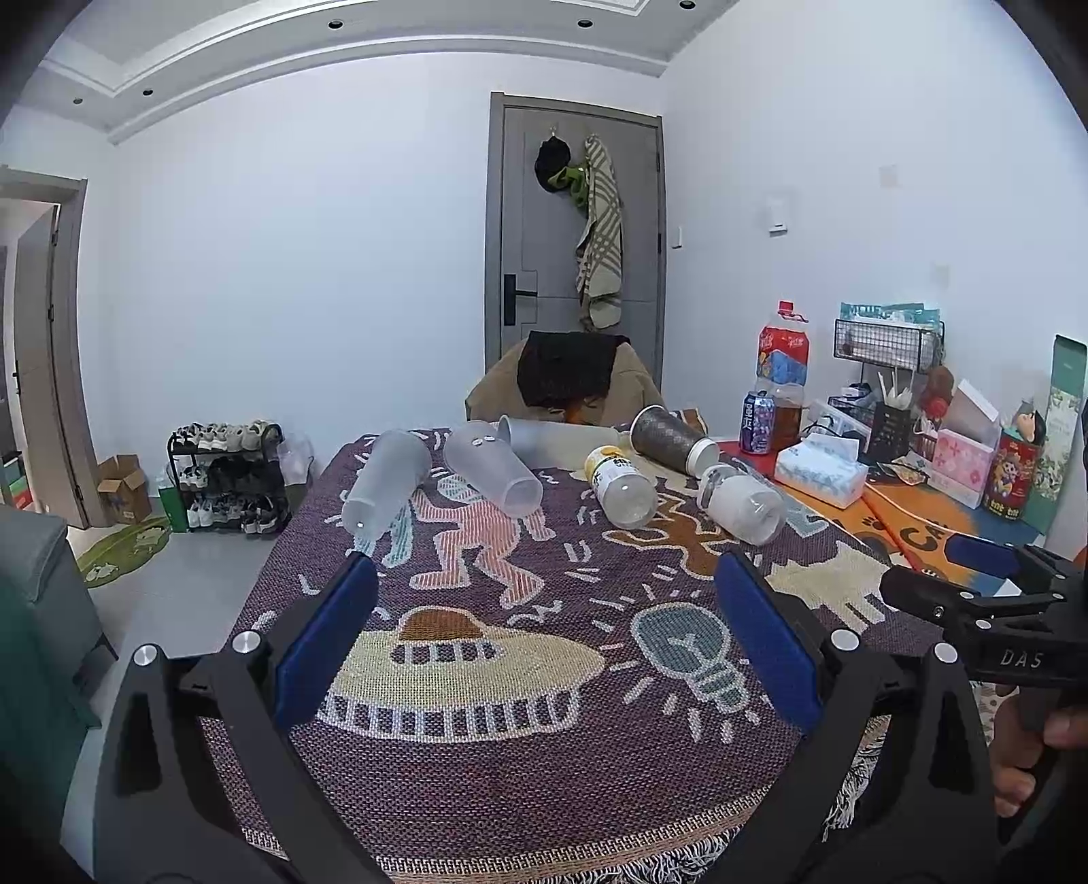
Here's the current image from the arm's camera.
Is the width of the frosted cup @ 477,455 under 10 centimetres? yes
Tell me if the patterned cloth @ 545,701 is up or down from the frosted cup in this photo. down
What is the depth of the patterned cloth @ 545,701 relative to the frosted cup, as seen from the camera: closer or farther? closer
